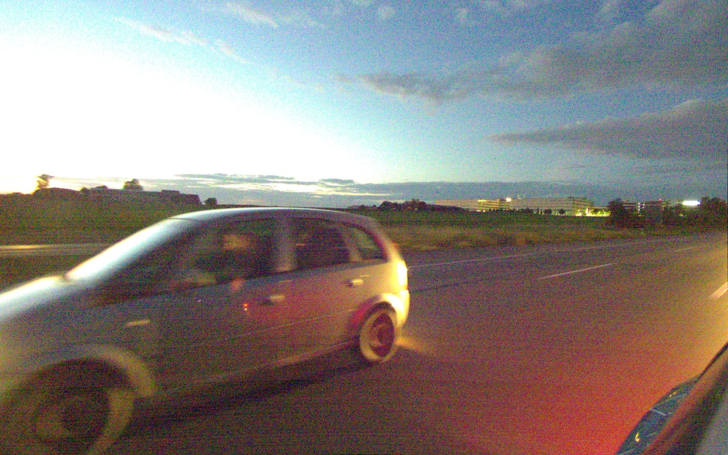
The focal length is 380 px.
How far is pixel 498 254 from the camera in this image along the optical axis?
17.1m

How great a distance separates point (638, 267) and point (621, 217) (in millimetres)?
51106

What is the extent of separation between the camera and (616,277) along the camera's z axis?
415 inches

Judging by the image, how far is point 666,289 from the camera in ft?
28.1

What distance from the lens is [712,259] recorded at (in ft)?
51.5

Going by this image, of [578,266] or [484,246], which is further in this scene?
[484,246]

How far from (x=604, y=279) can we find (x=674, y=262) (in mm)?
7021

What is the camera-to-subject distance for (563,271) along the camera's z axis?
38.2 ft

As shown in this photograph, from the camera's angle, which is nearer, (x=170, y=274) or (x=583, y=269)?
(x=170, y=274)

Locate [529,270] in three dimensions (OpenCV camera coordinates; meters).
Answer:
(5.38, 1.42, 11.86)

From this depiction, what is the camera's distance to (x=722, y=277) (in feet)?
35.1

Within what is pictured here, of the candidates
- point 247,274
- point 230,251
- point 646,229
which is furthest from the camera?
point 646,229

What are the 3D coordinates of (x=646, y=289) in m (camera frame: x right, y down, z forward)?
(6.59, 1.46, 8.63)

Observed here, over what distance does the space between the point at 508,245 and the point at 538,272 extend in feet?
42.6

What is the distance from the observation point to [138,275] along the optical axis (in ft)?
10.8

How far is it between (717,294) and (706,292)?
20cm

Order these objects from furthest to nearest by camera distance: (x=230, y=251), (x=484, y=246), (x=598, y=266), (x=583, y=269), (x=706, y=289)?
(x=484, y=246) > (x=598, y=266) > (x=583, y=269) > (x=706, y=289) > (x=230, y=251)

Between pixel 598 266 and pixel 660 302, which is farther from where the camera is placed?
pixel 598 266

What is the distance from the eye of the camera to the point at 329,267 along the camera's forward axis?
4751 mm

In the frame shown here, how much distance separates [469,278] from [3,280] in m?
11.4

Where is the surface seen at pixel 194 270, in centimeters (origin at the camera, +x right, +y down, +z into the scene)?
(-136, 38, 311)

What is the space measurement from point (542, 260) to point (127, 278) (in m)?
14.7

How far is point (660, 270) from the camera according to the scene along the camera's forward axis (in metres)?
12.1
